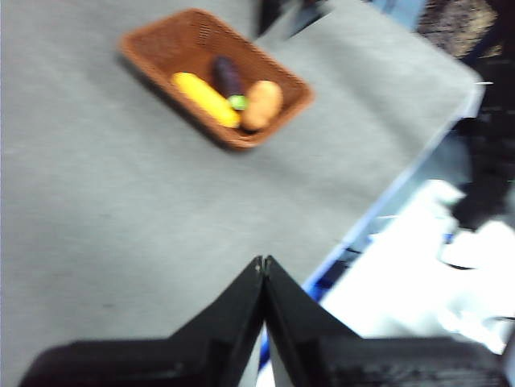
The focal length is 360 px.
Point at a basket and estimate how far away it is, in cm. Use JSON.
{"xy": [185, 40], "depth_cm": 65.9}
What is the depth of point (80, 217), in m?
0.484
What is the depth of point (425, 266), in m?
0.539
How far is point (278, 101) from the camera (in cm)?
59.9
